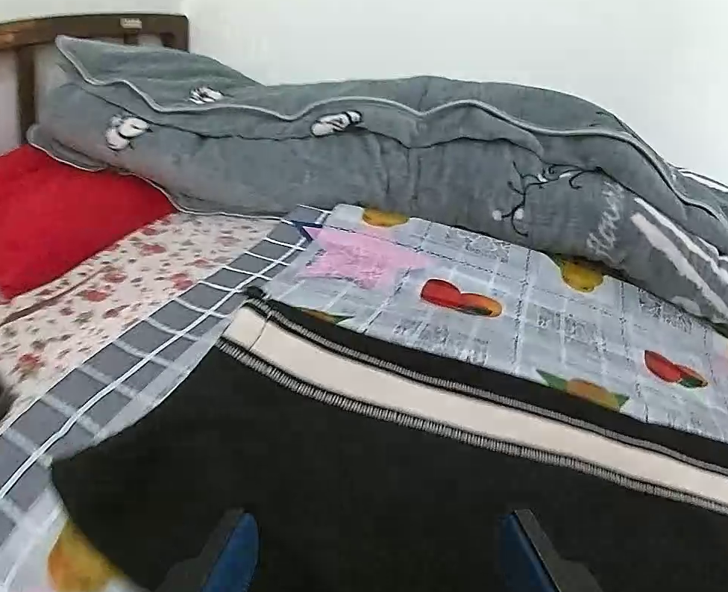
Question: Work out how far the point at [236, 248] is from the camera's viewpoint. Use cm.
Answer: The depth is 51.6 cm.

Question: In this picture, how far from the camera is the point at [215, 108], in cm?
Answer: Roughly 58.3 cm from the viewpoint.

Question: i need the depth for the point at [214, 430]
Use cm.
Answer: I'd estimate 24.1 cm.

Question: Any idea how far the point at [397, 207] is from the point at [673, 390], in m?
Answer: Estimated: 0.398 m.

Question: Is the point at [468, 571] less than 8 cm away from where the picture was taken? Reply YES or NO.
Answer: NO

